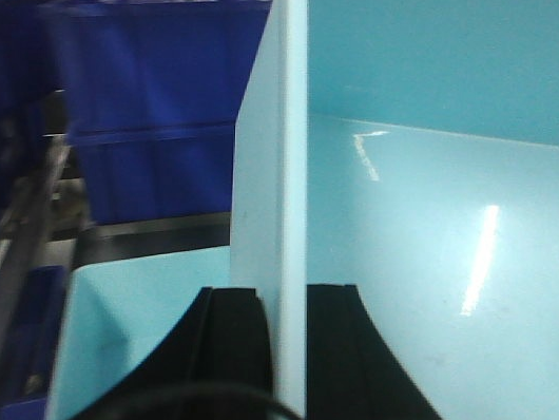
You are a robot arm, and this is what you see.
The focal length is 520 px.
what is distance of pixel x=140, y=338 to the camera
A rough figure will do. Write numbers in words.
Fifty-six centimetres.
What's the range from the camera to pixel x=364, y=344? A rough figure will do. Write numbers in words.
Nine centimetres.
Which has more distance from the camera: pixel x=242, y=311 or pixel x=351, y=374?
Pixel x=242, y=311.
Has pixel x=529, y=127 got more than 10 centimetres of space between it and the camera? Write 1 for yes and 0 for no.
1
